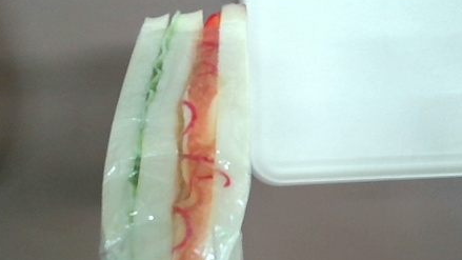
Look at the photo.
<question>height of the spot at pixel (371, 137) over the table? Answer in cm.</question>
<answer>Its height is 0.0 cm.</answer>
